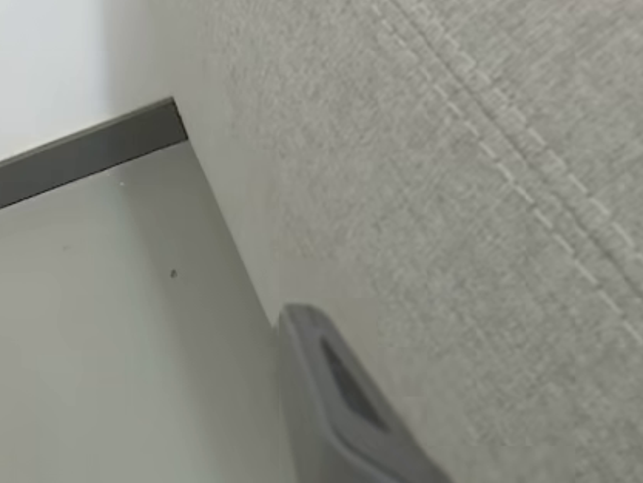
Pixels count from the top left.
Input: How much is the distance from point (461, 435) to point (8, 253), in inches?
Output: approximately 18.5 in
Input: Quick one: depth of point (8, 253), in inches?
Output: approximately 21.9 in
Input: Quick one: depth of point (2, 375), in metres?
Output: approximately 0.490 m
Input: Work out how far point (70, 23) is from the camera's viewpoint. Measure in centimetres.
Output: approximately 49.3 cm
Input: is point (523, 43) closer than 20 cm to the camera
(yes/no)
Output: yes
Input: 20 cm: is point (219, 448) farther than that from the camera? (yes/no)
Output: yes
